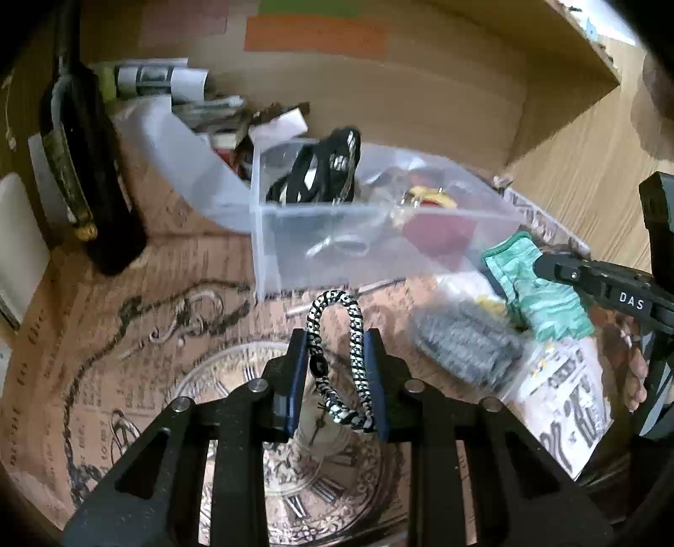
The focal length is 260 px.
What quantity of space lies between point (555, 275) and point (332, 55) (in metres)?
0.389

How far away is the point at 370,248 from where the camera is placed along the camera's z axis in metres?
0.185

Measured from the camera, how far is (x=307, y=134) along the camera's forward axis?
365mm

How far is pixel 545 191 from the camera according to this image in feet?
1.152

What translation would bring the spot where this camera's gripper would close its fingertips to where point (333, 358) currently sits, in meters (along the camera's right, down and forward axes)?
(-0.002, 0.021, 0.031)

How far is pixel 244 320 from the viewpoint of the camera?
6.88 inches

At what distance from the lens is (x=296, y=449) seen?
11.0 centimetres

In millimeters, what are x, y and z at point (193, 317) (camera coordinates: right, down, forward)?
(-105, 33, 167)

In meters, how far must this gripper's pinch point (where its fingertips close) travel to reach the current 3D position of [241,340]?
0.072

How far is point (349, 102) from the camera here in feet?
1.111

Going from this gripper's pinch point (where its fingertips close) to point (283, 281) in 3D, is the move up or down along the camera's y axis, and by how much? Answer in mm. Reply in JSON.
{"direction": "up", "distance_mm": 28}

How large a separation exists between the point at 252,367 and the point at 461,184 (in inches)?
12.17

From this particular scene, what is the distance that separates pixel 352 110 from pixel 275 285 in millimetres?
317

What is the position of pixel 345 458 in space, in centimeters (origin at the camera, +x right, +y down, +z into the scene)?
(0.4, 9.7, 10.8)

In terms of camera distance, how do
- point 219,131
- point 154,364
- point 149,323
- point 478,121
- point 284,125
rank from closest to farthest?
point 154,364 → point 149,323 → point 219,131 → point 284,125 → point 478,121

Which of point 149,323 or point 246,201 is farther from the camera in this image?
point 246,201

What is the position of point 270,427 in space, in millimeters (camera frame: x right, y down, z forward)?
(-19, 45, 63)

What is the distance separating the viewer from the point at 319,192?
0.170 metres

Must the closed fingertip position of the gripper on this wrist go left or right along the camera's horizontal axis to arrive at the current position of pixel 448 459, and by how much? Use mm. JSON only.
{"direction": "right", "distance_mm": 27}

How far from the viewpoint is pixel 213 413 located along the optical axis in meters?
0.067

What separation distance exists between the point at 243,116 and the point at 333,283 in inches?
9.06

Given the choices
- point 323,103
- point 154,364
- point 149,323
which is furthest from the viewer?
point 323,103

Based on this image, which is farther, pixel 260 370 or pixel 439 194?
pixel 439 194

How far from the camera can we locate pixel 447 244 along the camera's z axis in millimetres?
205

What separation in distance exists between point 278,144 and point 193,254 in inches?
5.76

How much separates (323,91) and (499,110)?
13.45 inches

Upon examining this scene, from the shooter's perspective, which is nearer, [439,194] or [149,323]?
[149,323]
